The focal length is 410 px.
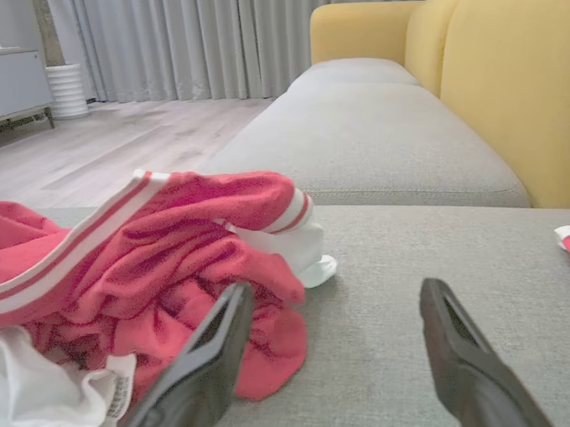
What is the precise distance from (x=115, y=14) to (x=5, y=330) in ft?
13.766

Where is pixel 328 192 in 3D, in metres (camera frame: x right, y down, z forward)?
(0.066, -0.032, 0.634)

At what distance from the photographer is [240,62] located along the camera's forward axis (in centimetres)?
380.1

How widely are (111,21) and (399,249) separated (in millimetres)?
4159

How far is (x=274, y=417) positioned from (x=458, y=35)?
1.404 meters

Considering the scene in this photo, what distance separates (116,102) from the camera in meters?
4.012

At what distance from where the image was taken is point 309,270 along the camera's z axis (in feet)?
0.935

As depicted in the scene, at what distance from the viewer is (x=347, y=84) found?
1506mm

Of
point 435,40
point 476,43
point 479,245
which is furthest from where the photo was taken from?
point 435,40

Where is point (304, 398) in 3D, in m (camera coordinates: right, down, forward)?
(0.010, 0.099, 0.212)

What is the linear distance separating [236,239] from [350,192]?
0.429 metres

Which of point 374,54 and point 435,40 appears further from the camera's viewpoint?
point 374,54

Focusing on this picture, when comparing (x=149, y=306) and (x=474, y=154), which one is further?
(x=474, y=154)

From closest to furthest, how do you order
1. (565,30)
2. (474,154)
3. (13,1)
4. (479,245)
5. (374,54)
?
1. (479,245)
2. (565,30)
3. (474,154)
4. (374,54)
5. (13,1)

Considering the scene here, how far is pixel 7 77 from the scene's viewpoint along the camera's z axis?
2672mm

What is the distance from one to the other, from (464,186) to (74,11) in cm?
416.2

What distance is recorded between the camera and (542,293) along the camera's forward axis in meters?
0.278

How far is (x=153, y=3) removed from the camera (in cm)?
373.8

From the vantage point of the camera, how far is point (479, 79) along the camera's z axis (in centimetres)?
101.9

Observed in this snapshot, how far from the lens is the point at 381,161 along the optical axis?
2.231 feet

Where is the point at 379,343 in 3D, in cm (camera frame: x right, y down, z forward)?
(5.8, 8.0, 24.3)

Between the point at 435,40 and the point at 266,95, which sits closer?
the point at 435,40

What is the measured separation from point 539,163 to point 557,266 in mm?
399
